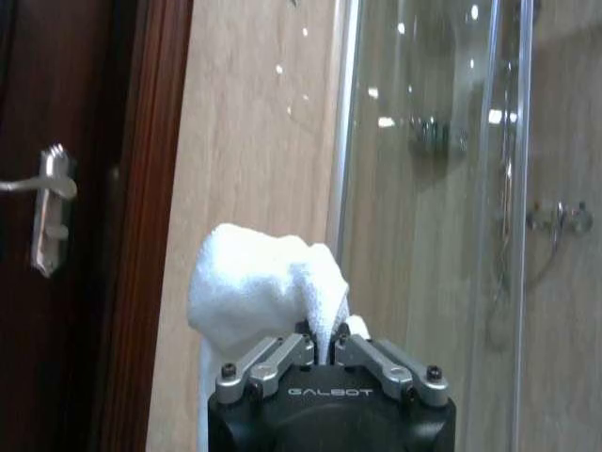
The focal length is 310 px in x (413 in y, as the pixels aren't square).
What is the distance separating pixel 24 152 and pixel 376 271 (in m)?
0.720

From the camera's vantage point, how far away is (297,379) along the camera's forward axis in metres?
0.133

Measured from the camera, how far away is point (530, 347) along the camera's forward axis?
1.231 meters

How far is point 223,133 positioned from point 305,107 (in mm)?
267

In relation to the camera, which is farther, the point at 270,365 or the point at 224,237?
the point at 224,237

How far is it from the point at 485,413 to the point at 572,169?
1051mm

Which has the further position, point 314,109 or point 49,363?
point 314,109

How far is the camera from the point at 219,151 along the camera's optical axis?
58.2cm

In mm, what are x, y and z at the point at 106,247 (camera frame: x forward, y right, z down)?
(460, -298, 21)

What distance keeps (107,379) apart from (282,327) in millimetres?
377

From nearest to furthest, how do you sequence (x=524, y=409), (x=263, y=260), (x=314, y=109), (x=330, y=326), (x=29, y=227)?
(x=330, y=326), (x=263, y=260), (x=29, y=227), (x=314, y=109), (x=524, y=409)

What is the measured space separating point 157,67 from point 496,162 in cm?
69.2

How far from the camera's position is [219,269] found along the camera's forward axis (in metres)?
0.205

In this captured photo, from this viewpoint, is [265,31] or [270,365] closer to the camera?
[270,365]

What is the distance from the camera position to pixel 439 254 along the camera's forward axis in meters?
0.727

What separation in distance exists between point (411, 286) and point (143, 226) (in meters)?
0.598

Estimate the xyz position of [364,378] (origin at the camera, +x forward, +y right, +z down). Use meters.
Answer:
(0.134, 0.026, 0.049)

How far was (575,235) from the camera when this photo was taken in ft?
3.973

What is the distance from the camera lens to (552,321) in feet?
4.005

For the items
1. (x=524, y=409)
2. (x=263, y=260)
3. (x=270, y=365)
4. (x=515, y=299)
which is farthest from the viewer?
(x=524, y=409)

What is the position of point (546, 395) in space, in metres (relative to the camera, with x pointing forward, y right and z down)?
(1.203, 0.960, 0.497)

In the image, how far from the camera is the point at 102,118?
1.601 feet

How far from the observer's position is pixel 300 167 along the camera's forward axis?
0.775 meters
